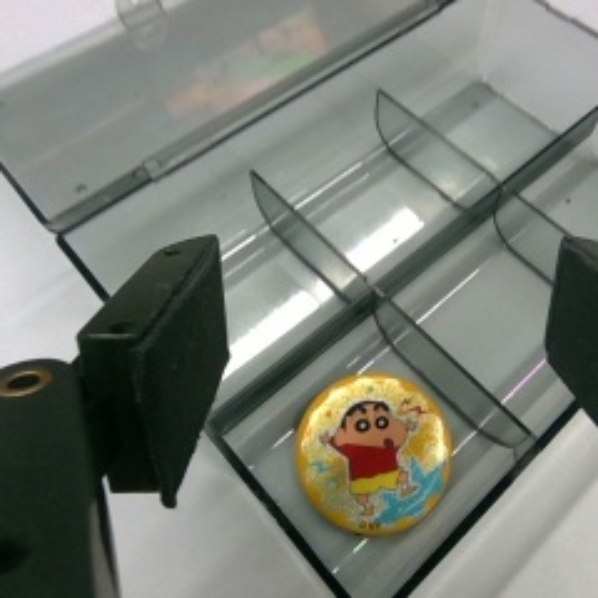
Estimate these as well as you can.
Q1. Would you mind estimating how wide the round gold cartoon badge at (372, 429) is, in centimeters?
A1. Probably around 4.2cm.

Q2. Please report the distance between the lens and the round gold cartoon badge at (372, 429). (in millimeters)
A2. The round gold cartoon badge at (372, 429) sits about 152mm away.

